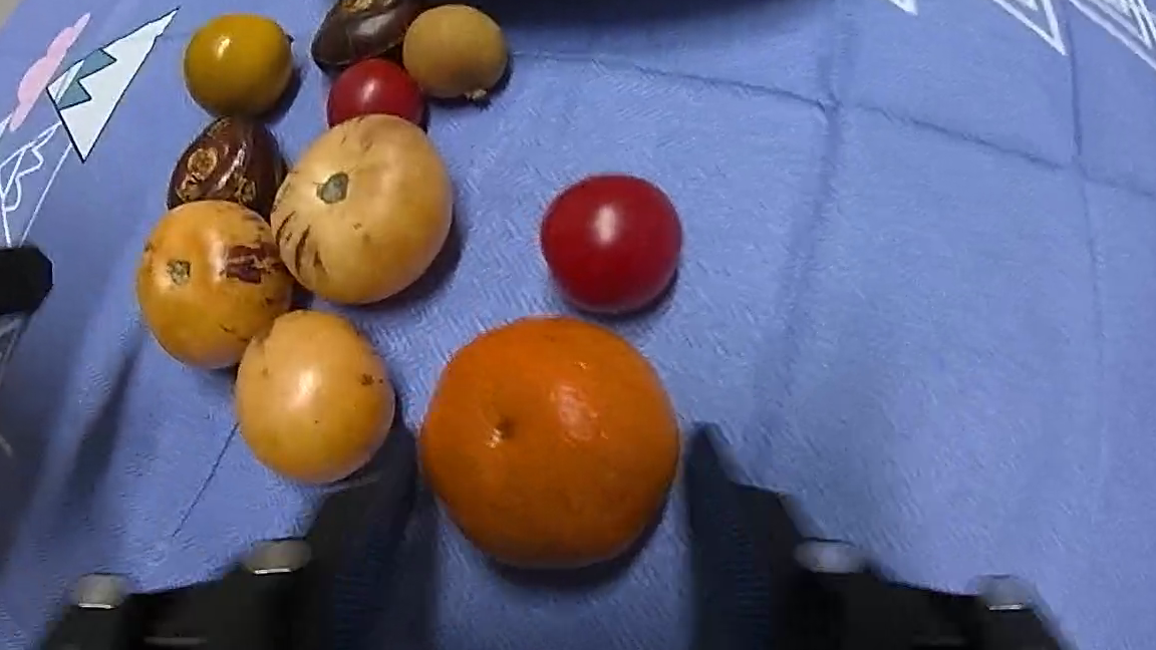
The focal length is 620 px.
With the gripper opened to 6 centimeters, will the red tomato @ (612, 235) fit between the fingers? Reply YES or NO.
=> YES.
